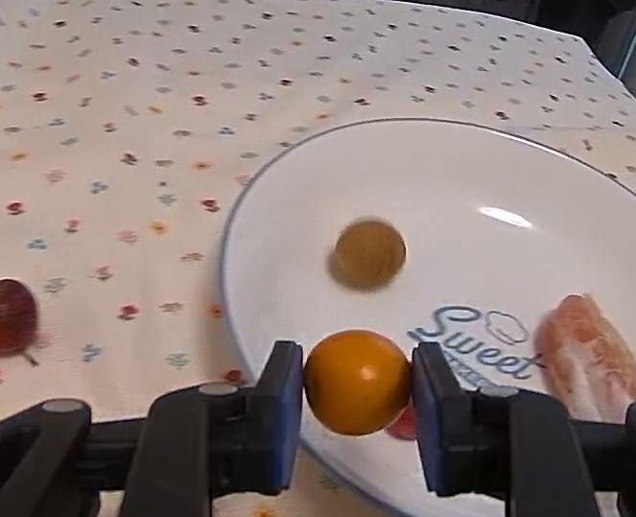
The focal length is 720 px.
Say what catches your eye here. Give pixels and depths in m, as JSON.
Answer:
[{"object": "small orange", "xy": [360, 375], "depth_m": 0.140}, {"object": "dark red fruit", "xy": [2, 315], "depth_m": 0.226}, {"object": "white plate", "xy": [561, 260], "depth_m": 0.307}, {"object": "peeled pomelo segment", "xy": [590, 361], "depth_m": 0.246}, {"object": "blurred brown round fruit", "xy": [369, 255], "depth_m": 0.272}]

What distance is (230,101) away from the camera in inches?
14.69

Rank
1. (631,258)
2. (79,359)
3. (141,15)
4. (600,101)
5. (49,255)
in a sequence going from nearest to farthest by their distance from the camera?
(79,359)
(49,255)
(631,258)
(141,15)
(600,101)

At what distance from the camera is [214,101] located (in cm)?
37.0

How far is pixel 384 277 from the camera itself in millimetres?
279

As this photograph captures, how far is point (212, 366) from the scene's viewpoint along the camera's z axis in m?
0.25

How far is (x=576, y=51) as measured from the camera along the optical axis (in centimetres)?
52.1

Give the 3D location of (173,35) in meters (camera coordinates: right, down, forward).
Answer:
(-0.090, -0.135, 0.418)

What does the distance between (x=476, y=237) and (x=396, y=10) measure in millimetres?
266

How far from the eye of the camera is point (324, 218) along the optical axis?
284mm

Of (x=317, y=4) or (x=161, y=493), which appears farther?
(x=317, y=4)

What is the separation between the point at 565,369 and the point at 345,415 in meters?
0.14

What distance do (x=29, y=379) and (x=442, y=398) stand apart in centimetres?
16.6

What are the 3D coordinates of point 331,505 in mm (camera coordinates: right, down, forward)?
(3, 78, 215)

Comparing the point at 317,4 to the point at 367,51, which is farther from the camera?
the point at 317,4

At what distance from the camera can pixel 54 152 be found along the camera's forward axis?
1.023 ft

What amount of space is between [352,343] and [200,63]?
29.5 centimetres

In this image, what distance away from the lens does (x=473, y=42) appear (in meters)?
0.49
